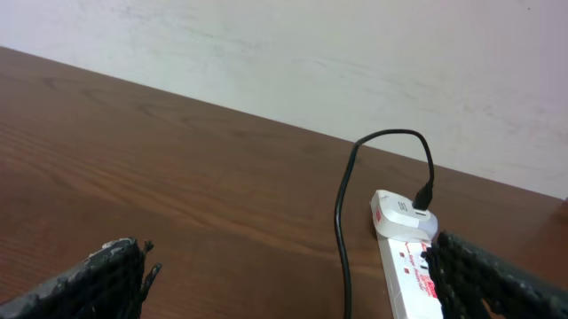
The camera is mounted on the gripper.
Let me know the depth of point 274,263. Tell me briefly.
Maybe 305 millimetres.
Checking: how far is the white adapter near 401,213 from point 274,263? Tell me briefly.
Estimated: 156 millimetres.
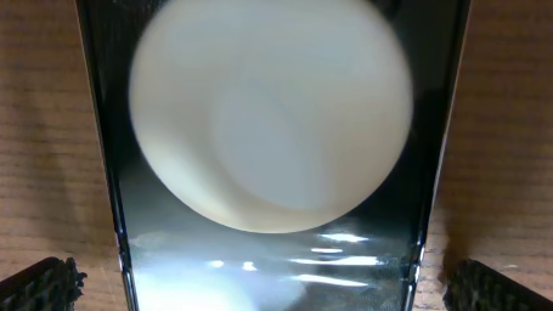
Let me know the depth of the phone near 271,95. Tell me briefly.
Maybe 75 millimetres.
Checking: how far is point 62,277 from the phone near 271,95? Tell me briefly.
Estimated: 71 millimetres.
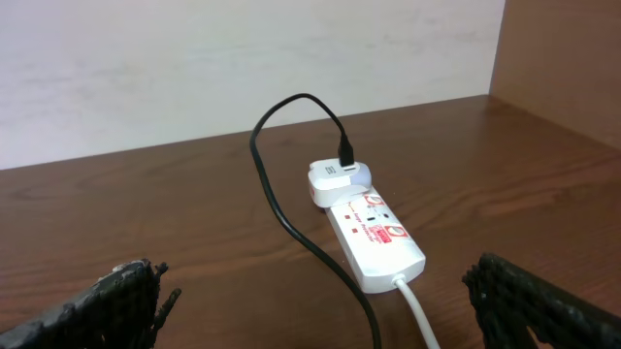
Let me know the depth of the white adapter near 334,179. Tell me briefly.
Maybe 341 millimetres.
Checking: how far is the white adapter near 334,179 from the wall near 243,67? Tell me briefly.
Estimated: 323 millimetres.
